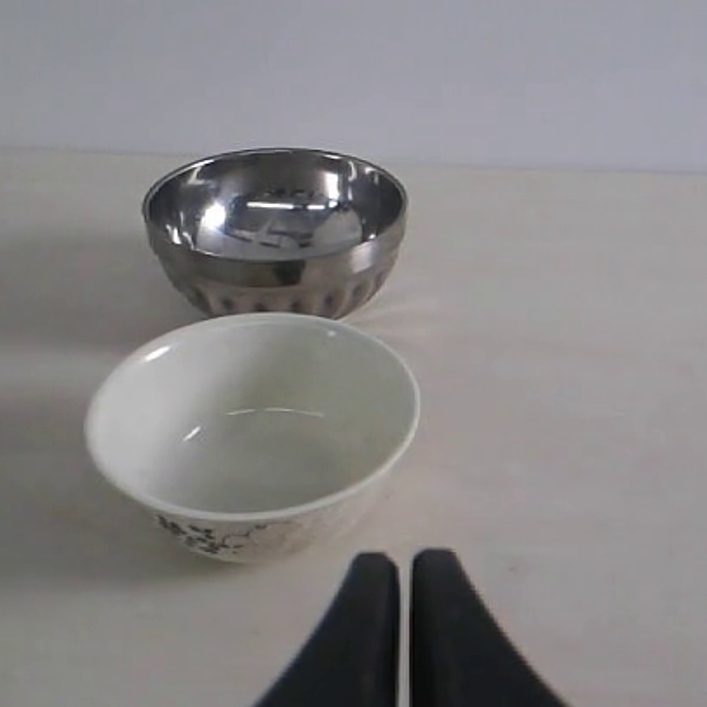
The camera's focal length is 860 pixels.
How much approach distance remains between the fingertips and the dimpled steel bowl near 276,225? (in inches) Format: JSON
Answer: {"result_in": 15.4}
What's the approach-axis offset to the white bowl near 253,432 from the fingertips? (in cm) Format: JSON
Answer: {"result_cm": 25.9}
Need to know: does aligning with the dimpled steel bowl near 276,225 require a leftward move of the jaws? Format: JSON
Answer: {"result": true}
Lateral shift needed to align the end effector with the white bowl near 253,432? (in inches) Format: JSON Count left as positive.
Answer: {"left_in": 2.7}
